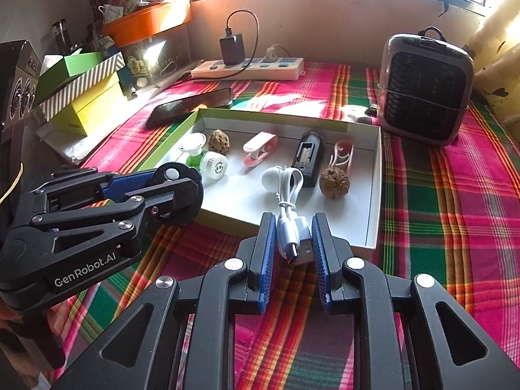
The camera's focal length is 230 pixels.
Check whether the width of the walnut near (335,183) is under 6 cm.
yes
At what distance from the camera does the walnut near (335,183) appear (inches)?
8 in
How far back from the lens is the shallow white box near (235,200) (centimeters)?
22 cm
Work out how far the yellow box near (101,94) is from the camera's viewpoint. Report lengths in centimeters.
37 cm
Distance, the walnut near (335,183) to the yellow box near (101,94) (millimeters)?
532 mm
